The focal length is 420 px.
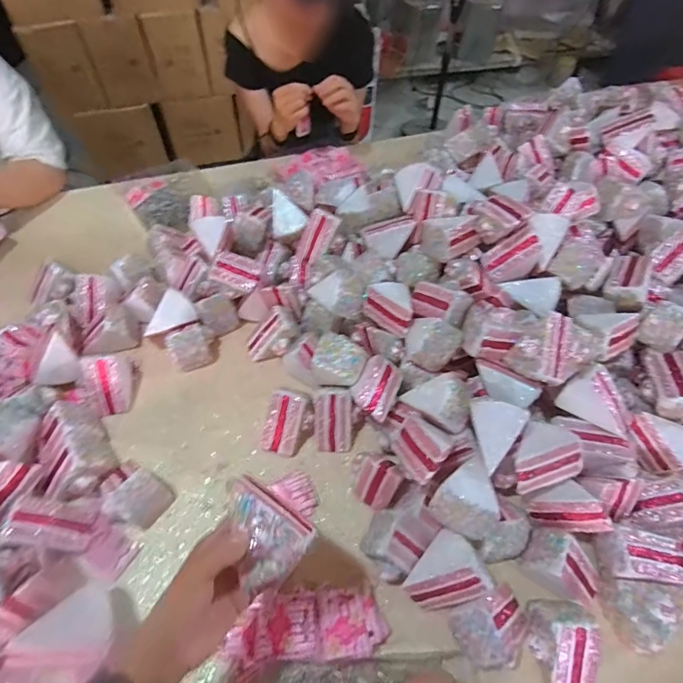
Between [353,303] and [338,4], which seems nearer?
[353,303]

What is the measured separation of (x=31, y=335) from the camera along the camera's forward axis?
65.2 centimetres

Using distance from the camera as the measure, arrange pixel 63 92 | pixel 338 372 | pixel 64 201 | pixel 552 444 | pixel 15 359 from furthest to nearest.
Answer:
pixel 63 92
pixel 64 201
pixel 15 359
pixel 338 372
pixel 552 444

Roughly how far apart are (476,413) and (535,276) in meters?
0.28

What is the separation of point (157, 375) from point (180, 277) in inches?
7.52

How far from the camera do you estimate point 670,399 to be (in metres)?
0.56

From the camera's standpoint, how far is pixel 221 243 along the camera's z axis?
0.74m

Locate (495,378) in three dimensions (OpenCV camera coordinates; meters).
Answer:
(0.216, 0.052, 0.595)

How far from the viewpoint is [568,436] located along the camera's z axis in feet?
1.66

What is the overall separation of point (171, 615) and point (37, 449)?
15.09 inches

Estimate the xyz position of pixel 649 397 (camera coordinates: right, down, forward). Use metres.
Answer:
(0.429, 0.078, 0.589)

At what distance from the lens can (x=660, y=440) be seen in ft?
1.86

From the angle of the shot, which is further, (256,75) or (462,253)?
(256,75)

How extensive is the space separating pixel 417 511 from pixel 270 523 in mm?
213

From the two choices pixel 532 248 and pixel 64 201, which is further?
pixel 64 201

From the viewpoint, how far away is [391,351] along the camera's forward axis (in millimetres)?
630

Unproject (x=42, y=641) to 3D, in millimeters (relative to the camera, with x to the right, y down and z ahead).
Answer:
(-308, 308, 436)

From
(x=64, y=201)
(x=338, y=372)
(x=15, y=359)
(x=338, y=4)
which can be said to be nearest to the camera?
(x=338, y=372)

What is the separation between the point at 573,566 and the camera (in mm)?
484

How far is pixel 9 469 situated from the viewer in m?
0.52

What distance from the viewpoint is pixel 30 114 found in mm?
914

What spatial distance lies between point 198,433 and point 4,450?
0.23 m

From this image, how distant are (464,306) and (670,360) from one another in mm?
301
